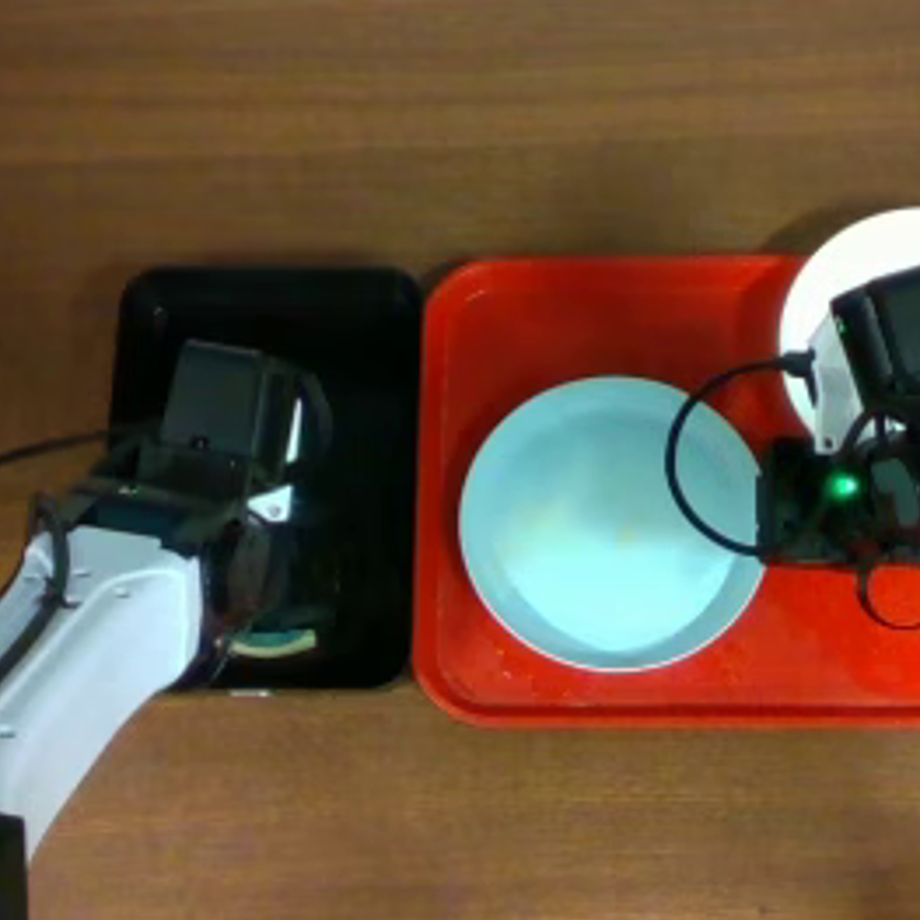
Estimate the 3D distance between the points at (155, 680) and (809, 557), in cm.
35.8
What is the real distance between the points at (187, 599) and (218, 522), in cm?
4.0
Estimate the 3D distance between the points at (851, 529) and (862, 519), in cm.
1.5
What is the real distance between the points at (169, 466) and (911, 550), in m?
0.39
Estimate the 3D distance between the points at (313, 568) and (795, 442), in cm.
25.9
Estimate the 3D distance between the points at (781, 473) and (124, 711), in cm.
37.5
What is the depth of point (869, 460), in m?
0.80
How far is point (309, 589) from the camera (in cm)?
82.0
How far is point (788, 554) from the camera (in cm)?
82.1
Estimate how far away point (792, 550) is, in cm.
82.2
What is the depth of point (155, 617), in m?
0.60
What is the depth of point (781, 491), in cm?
82.6
